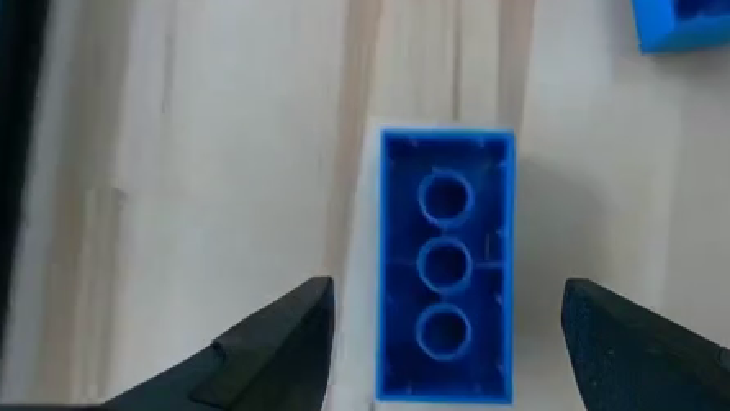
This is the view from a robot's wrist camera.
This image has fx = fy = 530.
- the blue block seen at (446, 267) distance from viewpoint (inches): 5.0
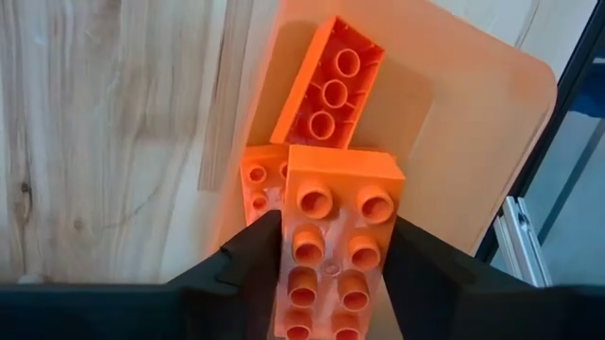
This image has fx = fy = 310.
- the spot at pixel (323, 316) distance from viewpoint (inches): 3.8
